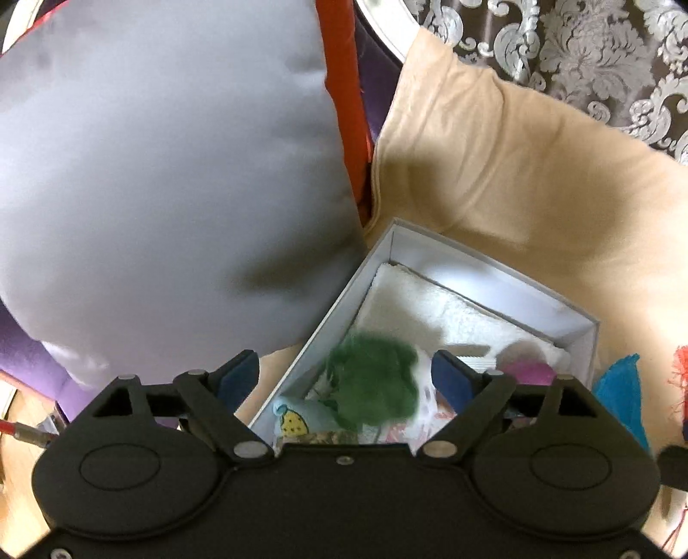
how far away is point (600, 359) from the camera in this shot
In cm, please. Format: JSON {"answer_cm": 27}
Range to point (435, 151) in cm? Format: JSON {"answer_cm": 34}
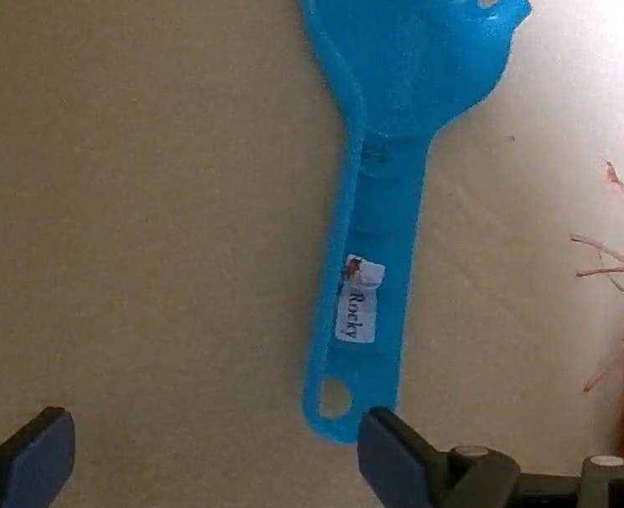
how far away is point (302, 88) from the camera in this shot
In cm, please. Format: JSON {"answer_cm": 21}
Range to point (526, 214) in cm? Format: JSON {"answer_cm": 23}
